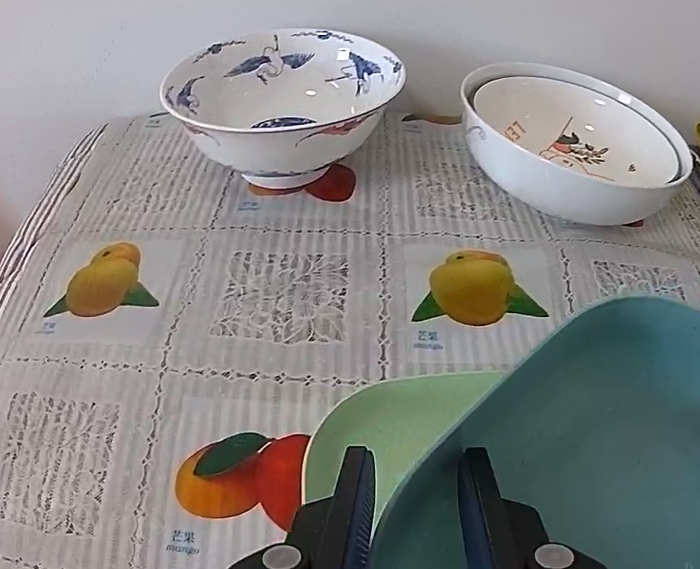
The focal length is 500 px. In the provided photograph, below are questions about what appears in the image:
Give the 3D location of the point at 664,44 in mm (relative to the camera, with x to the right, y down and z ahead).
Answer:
(310, -260, 398)

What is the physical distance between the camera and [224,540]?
21.0 cm

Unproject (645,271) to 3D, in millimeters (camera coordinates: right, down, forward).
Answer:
(214, -14, 321)

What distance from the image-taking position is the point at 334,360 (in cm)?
27.7

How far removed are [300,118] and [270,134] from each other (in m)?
0.13

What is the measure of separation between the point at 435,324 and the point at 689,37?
1.387ft

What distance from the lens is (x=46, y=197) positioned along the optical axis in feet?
1.26

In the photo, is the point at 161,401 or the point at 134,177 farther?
the point at 134,177

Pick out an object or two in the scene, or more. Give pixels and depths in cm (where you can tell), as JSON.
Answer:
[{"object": "light green plate", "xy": [374, 438]}, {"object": "teal plate", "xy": [634, 503], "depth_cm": 12.0}, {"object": "blue crane-print bowl", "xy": [283, 105], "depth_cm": 42.0}]

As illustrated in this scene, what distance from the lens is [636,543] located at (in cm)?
11.5

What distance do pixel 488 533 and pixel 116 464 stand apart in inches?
8.66

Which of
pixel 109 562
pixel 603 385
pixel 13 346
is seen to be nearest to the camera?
pixel 603 385

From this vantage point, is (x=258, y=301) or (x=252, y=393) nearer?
(x=252, y=393)

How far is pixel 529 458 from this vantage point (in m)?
0.12

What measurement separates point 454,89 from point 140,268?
330 millimetres

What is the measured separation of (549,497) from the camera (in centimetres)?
11.8

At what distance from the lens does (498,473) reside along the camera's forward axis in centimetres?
11.6

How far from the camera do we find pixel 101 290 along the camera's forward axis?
1.021ft
